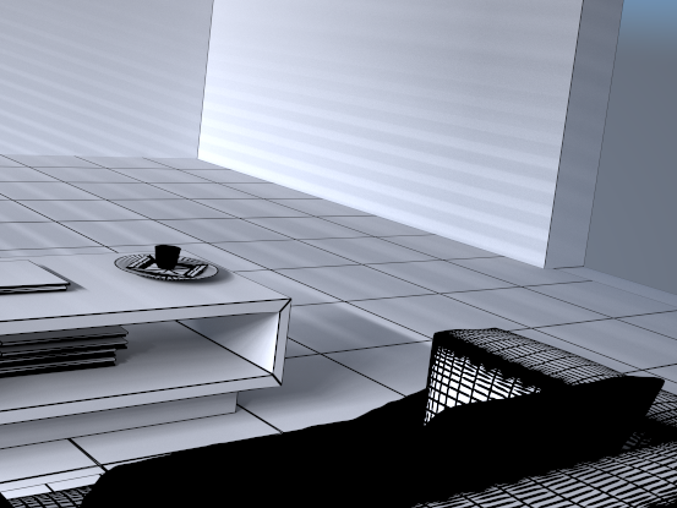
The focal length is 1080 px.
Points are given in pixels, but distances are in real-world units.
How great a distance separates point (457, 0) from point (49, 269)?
4.12 m

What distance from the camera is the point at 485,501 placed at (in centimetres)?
165

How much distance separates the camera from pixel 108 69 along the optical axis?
335 inches

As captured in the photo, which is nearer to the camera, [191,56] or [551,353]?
[551,353]

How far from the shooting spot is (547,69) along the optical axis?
6.19 metres

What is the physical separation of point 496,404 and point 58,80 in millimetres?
7106

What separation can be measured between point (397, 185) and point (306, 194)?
3.25ft

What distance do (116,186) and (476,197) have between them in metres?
2.45

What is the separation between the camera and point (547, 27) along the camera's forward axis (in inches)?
243

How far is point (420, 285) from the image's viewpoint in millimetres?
5474

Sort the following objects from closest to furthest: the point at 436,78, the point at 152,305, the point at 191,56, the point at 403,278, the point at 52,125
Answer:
the point at 152,305
the point at 403,278
the point at 436,78
the point at 52,125
the point at 191,56

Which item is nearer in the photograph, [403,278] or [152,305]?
[152,305]

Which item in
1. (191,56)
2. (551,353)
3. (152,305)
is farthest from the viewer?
(191,56)

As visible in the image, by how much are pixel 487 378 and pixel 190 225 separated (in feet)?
13.4

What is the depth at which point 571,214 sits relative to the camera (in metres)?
6.33

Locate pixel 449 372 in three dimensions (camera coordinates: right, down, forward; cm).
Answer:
(26, 27, 251)

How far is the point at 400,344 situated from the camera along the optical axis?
440cm

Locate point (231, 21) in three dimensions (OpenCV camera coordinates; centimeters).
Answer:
(-87, -191, 874)

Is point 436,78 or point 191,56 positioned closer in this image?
point 436,78

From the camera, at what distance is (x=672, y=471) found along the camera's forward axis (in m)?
1.84

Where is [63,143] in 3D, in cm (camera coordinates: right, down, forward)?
(-216, -87, 843)

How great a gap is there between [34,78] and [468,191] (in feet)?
11.7

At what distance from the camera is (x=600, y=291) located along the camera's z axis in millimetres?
5840
